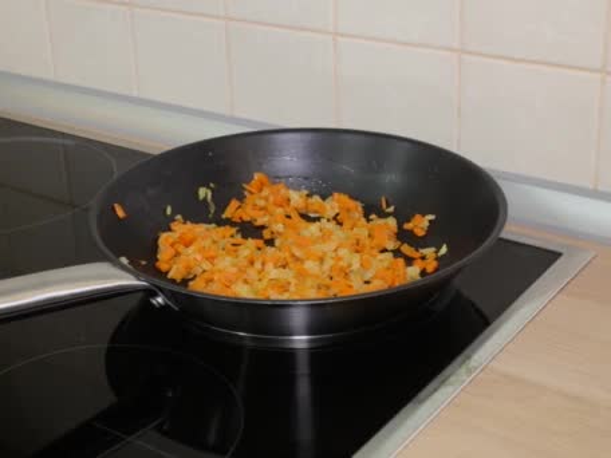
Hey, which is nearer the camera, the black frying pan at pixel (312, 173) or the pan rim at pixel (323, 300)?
The pan rim
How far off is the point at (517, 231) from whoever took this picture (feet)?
4.0 feet
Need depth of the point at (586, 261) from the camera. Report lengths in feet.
3.9 feet
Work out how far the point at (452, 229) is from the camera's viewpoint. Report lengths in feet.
3.9 feet
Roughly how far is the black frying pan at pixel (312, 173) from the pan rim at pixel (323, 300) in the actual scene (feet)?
0.7 feet
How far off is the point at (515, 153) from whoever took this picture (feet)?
4.1 feet
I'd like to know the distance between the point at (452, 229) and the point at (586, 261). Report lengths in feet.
0.3 feet
